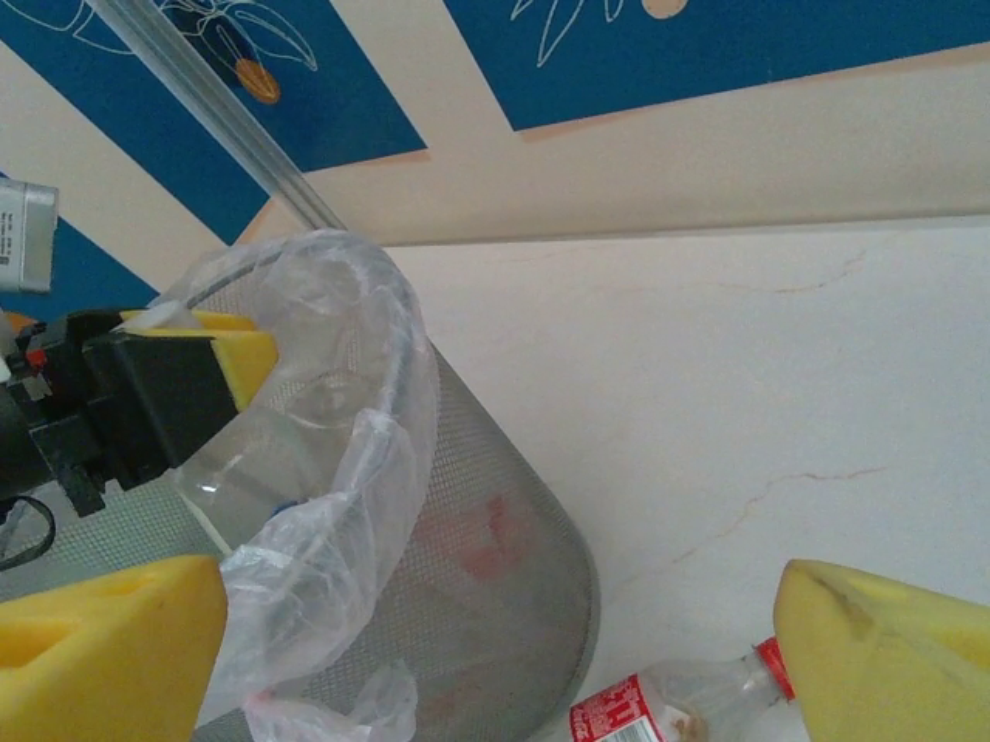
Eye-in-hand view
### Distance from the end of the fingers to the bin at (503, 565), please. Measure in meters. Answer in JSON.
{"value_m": 0.229}

